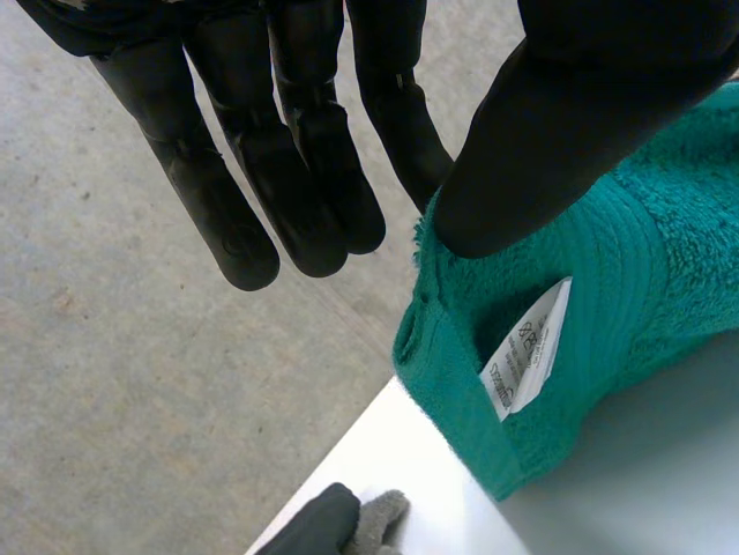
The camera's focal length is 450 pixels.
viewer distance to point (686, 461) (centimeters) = 26.1
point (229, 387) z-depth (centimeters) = 63.5
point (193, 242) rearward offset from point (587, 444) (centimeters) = 31.5
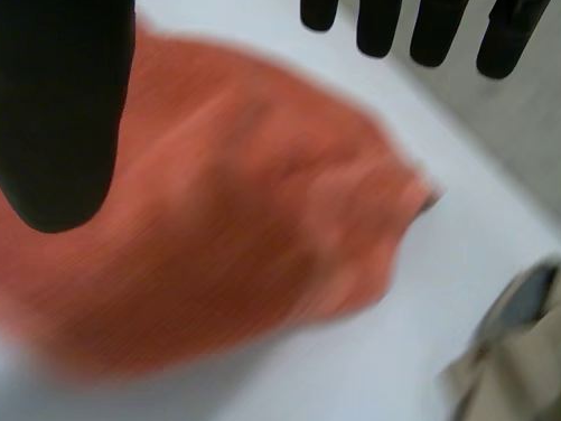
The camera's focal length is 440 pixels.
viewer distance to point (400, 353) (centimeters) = 30.1
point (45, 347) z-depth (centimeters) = 19.5
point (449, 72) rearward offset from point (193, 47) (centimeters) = 23.4
